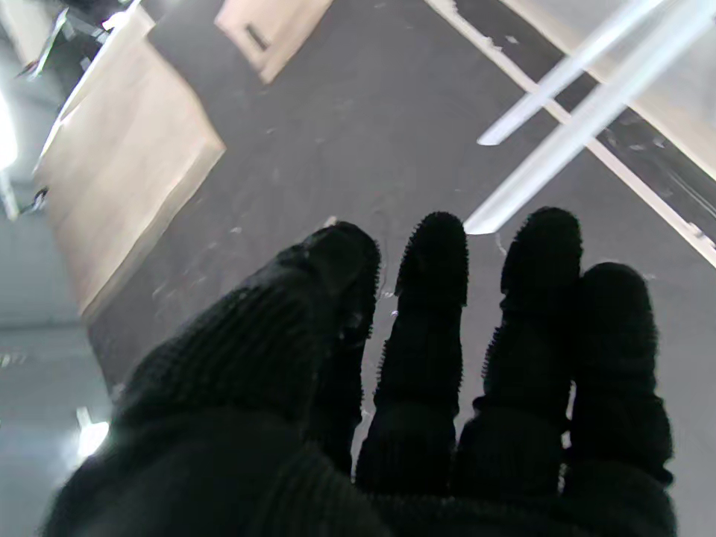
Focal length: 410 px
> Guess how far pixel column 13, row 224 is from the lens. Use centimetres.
260 centimeters.
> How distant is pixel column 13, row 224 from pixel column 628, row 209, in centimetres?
325 centimeters.
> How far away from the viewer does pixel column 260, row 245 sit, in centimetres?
76 centimeters.
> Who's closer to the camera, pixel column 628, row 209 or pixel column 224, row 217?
Pixel column 628, row 209.
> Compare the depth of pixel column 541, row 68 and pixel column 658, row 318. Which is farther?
Pixel column 541, row 68.
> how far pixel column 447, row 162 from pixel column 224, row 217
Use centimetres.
46 centimeters.
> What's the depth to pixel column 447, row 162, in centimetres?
57 centimeters.
